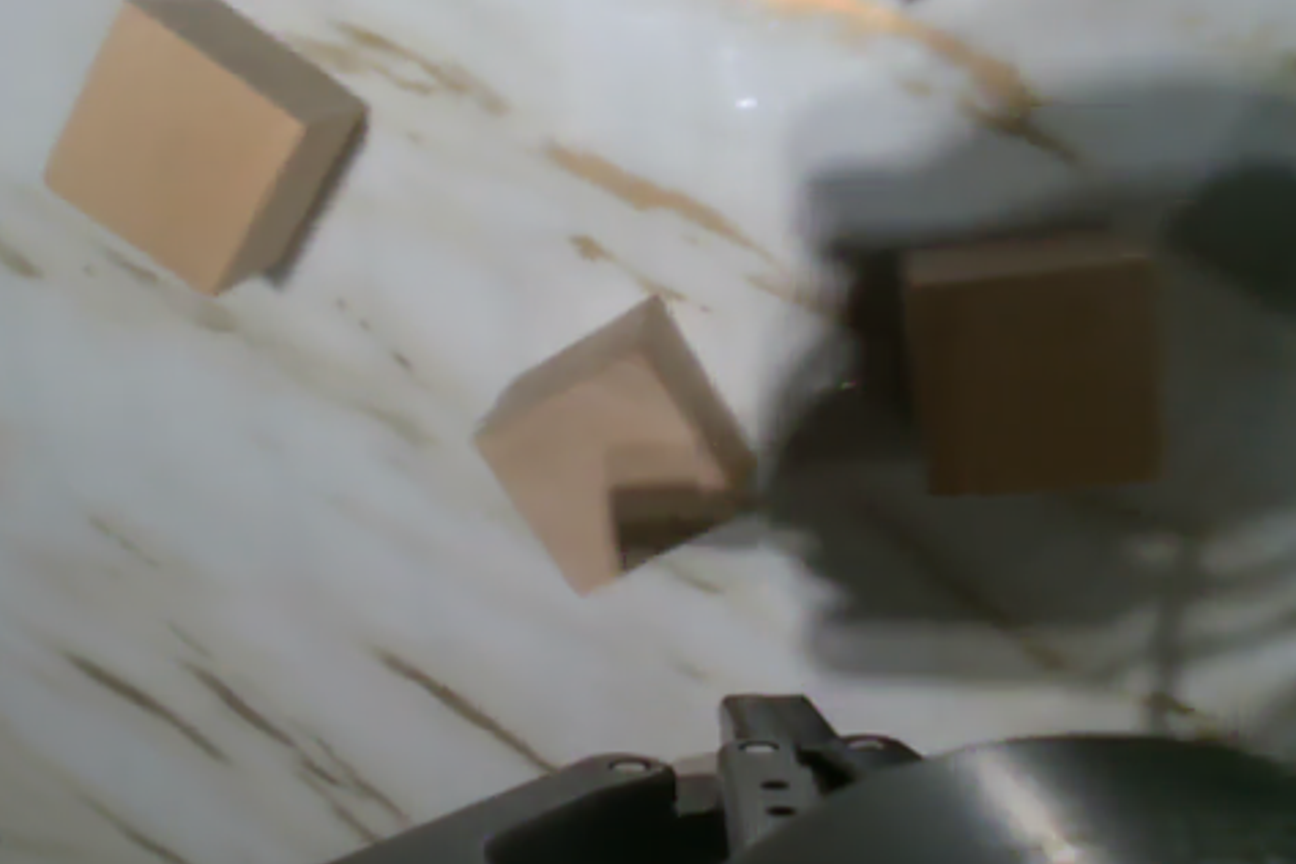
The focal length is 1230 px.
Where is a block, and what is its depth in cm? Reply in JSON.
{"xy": [214, 124], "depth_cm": 34.1}
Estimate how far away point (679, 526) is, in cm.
35.2
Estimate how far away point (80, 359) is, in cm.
43.8
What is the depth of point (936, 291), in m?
0.323
